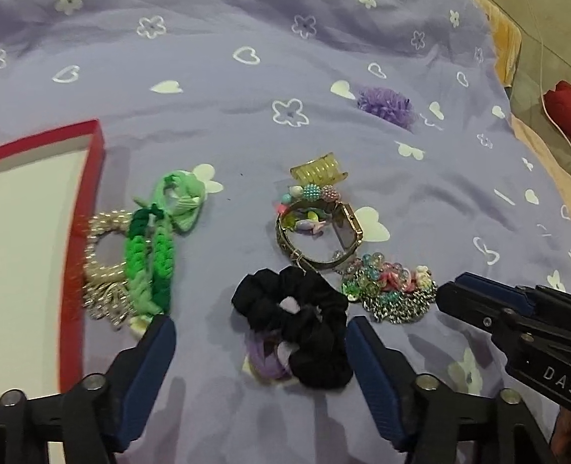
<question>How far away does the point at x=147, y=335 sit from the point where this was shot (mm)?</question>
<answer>93 mm</answer>
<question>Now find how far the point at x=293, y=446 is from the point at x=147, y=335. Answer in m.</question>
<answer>0.100 m</answer>
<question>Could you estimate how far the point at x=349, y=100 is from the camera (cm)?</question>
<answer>39.4 cm</answer>
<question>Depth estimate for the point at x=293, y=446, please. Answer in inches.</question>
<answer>5.2 in</answer>
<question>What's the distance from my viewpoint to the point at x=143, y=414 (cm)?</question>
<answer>7.1 cm</answer>
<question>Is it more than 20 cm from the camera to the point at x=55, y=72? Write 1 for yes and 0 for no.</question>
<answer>1</answer>
